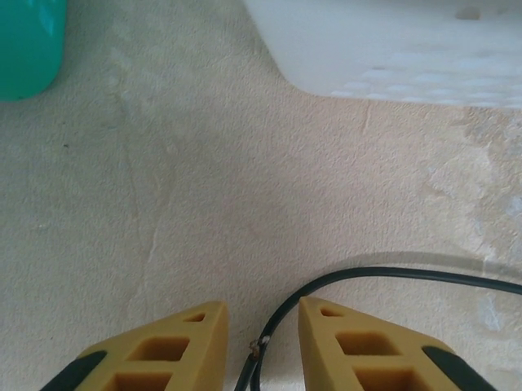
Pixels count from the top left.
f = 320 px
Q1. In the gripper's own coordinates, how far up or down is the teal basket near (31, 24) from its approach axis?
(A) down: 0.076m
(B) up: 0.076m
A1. B

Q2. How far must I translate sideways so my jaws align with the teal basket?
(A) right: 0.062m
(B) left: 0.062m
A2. B

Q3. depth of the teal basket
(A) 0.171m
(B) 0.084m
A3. B

